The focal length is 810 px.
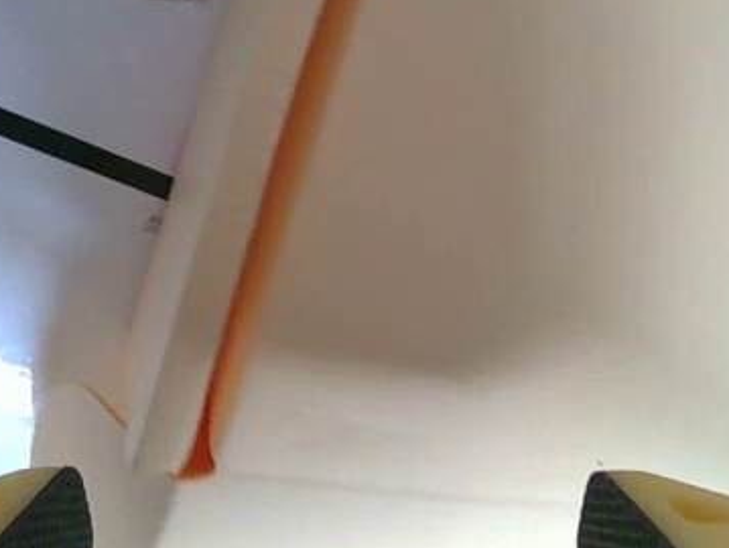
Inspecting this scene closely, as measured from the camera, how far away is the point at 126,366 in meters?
0.134

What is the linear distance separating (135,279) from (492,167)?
0.060 metres

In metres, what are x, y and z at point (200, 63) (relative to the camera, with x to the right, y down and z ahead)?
(-0.026, -0.033, 0.122)

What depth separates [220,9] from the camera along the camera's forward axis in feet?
0.396

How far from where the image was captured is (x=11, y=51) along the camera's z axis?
111 mm

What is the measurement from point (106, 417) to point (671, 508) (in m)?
0.088

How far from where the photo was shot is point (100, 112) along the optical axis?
0.119 m

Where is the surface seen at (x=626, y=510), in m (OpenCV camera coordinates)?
(0.026, 0.024, 0.084)

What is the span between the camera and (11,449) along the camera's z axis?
0.132 meters

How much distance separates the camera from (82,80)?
0.382 ft

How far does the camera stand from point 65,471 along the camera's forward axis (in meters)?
0.089

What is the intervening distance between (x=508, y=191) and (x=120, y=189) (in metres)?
0.061

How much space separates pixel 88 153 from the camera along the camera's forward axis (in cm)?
12.0

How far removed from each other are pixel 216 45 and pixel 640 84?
7.0 cm

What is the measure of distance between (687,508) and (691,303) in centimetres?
6.8

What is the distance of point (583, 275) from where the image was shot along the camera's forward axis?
0.133m

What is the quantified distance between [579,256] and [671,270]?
0.019 meters

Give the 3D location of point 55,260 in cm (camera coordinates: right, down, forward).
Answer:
(-4.9, -0.2, 12.4)
